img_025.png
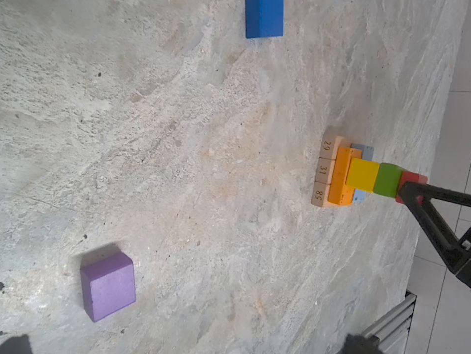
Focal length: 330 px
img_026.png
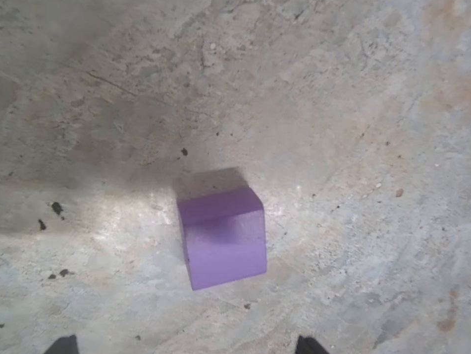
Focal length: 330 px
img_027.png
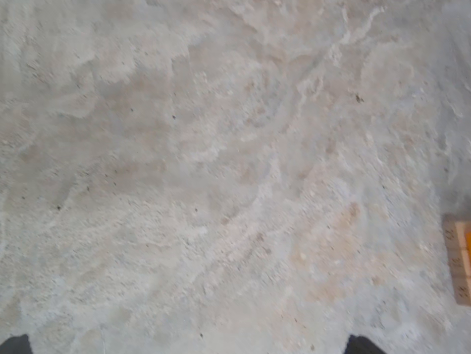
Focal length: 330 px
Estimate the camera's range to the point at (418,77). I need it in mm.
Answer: 423 millimetres
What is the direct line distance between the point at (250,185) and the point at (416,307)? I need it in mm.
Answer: 195 millimetres
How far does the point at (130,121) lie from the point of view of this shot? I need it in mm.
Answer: 275 millimetres
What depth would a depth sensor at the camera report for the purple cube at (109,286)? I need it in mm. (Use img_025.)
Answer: 198 millimetres
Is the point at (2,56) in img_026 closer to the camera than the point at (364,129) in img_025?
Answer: Yes
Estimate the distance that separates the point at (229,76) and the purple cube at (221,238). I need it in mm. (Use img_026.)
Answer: 54 millimetres
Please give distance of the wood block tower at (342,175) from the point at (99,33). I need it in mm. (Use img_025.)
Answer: 287 millimetres
